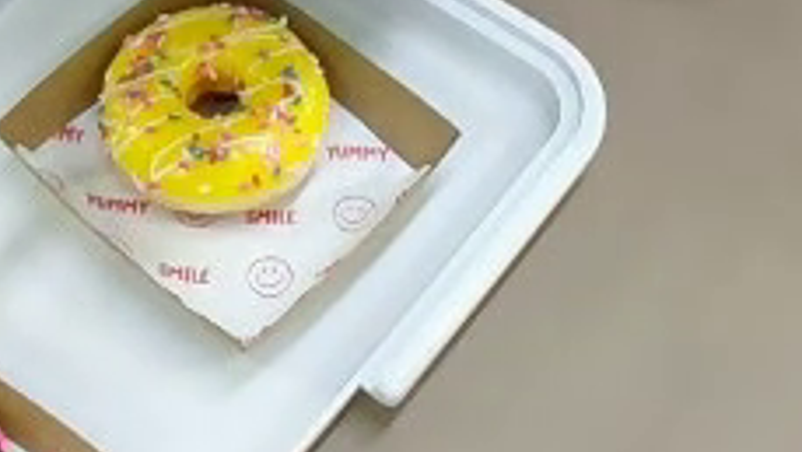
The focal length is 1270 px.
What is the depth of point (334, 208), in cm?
51.3
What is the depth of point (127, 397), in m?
0.476
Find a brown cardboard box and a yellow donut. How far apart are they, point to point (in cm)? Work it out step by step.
Brown cardboard box: pixel (408, 124), depth ≈ 51.7 cm
Yellow donut: pixel (215, 96), depth ≈ 51.8 cm
Gap in the image plane ≈ 8.0 cm
Depth gap = 51.8 - 51.7 = 0.1 cm
Total distance = sqrt(gap in the image plane^2 + depth gap^2) = sqrt(8.0^2 + 0.1^2) = 8.0 cm
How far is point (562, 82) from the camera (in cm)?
52.6
